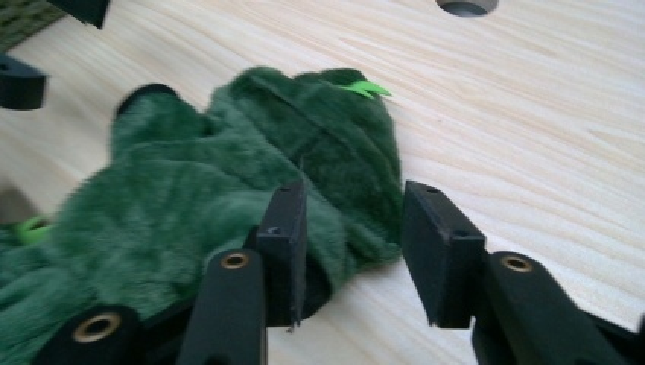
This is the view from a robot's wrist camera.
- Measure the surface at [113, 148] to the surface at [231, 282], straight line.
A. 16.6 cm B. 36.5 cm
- A
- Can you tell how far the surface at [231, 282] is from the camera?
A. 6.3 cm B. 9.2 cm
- A
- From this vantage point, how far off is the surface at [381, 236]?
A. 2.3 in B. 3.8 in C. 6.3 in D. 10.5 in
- C
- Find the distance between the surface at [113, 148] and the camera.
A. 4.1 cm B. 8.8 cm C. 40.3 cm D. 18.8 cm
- D
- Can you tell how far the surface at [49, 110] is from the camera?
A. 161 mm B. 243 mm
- B
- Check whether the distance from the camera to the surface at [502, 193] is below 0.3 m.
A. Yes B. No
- A
